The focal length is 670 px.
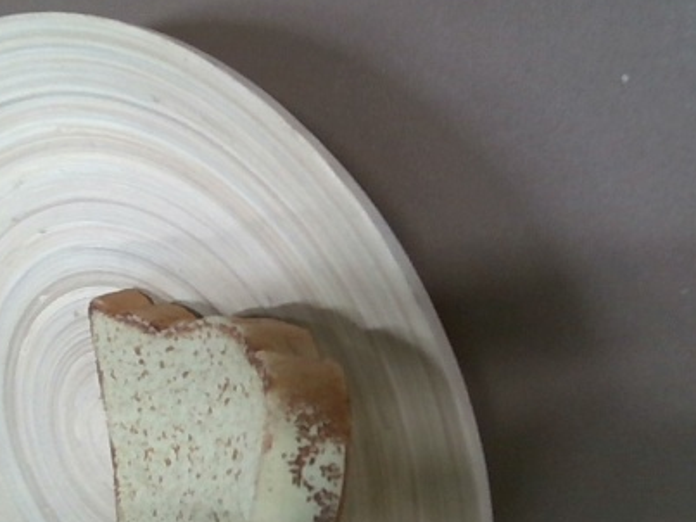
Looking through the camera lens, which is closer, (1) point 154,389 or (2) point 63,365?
(1) point 154,389

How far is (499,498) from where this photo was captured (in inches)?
8.05

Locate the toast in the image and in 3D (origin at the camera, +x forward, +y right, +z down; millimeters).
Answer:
(196, 448), at (184, -43, 53)

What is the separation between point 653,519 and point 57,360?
0.724 ft

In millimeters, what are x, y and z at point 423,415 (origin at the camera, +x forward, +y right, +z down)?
(172, 20, 40)

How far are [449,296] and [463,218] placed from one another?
0.94 inches

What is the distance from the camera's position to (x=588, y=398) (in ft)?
0.62

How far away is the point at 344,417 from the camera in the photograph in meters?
0.13

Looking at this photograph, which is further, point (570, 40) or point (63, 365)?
point (63, 365)

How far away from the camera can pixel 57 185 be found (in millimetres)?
237

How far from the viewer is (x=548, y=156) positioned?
0.615 ft

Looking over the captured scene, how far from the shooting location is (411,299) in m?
0.17

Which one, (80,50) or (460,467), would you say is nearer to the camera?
(460,467)

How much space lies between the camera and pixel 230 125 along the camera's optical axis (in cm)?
18.5

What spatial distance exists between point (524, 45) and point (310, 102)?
0.07 m

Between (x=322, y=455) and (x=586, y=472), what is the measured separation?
10.3 cm

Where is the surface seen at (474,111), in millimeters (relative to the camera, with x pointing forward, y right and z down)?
(195, 36, -42)

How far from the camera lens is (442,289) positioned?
205 millimetres
